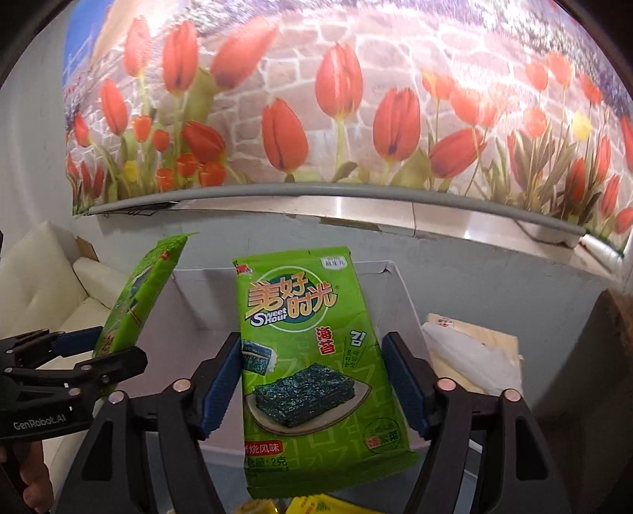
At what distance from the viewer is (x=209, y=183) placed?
0.343 metres

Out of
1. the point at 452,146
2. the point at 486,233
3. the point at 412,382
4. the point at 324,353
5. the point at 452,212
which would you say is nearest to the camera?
the point at 412,382

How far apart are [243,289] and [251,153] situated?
251 millimetres

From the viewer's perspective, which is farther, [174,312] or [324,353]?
[174,312]

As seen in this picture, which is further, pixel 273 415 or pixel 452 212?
pixel 452 212

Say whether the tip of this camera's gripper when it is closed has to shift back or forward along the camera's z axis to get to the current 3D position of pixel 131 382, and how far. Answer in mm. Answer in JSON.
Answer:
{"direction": "forward", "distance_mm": 51}

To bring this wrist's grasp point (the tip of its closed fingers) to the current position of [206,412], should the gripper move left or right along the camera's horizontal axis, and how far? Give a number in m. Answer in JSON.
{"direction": "left", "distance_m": 0.035}

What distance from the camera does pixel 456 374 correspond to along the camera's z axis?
189mm

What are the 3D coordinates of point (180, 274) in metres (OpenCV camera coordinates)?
(-0.172, 0.001, 0.286)

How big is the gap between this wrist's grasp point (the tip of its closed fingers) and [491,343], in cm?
21.7

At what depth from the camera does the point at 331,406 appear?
94 mm

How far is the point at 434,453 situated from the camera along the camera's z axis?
0.043m

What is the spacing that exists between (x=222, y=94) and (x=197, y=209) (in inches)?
9.26

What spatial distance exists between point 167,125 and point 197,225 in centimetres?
21.4

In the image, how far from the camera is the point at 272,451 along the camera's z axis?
3.12 inches

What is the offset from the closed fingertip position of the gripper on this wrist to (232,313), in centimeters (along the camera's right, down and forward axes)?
(-11.2, 2.0, 19.6)

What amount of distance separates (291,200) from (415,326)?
0.300 meters

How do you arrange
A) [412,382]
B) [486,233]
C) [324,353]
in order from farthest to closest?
1. [486,233]
2. [324,353]
3. [412,382]

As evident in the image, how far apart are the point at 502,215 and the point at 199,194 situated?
46.5cm

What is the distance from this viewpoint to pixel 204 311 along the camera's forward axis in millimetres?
325

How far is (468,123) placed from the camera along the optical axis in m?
0.209

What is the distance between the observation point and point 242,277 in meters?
0.135

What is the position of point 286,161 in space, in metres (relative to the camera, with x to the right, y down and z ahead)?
(-0.034, -0.151, 0.301)

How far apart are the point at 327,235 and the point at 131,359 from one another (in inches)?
12.22

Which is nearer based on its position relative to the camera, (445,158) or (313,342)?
(313,342)

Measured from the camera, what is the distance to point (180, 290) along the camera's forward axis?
0.302 m

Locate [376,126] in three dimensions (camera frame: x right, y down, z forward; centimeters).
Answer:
(7.7, -17.6, 24.7)
